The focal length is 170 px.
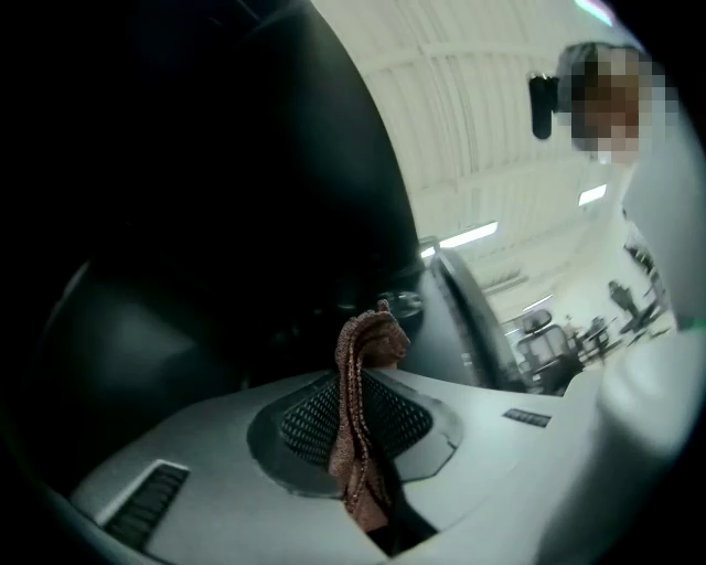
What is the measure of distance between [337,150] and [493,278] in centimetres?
393.2

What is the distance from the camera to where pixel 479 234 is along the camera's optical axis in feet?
5.747

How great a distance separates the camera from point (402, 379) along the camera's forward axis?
82 mm

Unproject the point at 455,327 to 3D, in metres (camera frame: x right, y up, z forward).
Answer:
(0.114, -0.054, 0.168)

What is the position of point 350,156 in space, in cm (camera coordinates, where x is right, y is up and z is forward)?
(-0.3, 10.1, 11.8)

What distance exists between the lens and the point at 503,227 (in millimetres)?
2031

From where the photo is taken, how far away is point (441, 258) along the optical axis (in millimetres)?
234

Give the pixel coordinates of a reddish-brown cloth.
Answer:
(362, 430)

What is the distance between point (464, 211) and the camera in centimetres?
190.2

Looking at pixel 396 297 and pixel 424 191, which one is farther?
pixel 424 191

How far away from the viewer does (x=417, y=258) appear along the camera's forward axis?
0.213m

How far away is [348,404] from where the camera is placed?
0.312 ft

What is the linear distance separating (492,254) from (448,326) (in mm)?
3256

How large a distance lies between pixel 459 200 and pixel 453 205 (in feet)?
0.330

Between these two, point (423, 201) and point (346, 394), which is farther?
point (423, 201)

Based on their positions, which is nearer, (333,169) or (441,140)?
(333,169)

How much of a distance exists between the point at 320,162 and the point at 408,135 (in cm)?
197.9

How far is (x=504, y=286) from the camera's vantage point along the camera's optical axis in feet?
9.497
